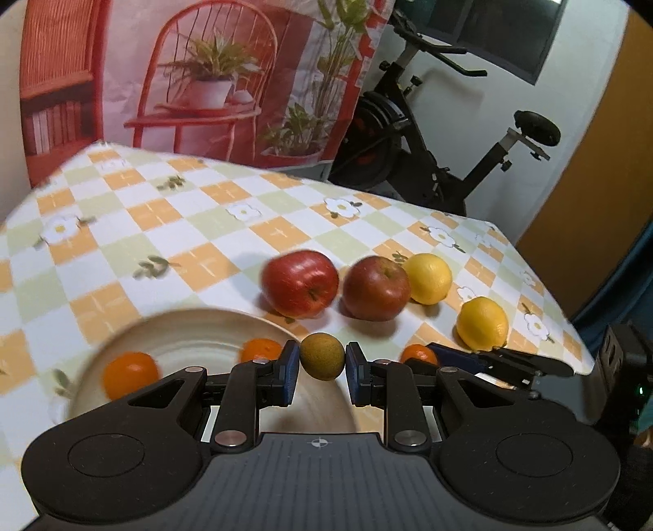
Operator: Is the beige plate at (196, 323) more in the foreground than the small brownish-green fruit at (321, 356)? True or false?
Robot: False
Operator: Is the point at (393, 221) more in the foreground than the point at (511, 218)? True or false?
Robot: True
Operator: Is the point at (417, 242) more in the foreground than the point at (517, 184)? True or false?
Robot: True
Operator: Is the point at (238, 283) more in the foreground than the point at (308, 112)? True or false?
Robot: True
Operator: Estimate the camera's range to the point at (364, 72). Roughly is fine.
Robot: Approx. 108cm
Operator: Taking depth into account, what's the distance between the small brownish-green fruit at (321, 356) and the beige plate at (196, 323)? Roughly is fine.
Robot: Approx. 12cm
